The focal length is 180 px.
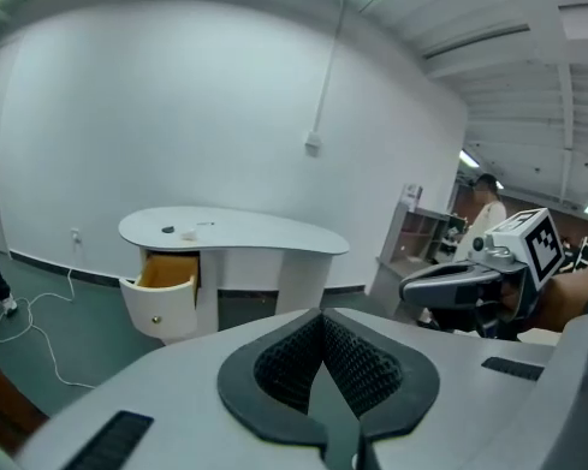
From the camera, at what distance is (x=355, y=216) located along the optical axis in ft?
4.97

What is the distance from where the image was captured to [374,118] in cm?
120.3

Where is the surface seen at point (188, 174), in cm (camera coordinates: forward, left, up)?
(109.8, 70.9, 38.4)

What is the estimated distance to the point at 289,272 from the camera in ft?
3.65

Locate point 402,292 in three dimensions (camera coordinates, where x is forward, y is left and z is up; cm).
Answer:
(16.5, -11.0, -6.2)

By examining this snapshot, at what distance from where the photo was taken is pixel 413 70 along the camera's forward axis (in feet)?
3.48

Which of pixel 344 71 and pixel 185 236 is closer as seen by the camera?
pixel 185 236

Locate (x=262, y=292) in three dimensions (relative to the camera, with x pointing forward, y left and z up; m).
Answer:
(1.580, 0.278, -0.508)

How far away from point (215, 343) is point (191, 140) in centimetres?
131.3

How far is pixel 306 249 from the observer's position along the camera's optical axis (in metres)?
0.86

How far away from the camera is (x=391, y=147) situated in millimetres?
1334

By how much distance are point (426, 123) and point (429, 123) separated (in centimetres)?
6.1

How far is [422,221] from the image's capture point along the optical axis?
1603 millimetres

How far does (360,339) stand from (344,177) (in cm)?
142.5

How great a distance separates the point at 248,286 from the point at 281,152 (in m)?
1.11

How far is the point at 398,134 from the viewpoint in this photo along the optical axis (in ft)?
4.25

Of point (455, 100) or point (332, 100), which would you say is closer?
point (332, 100)

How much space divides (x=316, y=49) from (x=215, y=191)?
1242mm

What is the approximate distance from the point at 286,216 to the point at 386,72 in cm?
148.4

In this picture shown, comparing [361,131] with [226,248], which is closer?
[226,248]

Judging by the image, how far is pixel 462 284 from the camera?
126 mm

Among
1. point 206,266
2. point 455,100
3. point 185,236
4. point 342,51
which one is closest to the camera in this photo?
point 185,236

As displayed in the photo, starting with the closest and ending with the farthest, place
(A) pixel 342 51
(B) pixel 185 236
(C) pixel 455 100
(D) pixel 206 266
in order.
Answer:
1. (B) pixel 185 236
2. (D) pixel 206 266
3. (A) pixel 342 51
4. (C) pixel 455 100
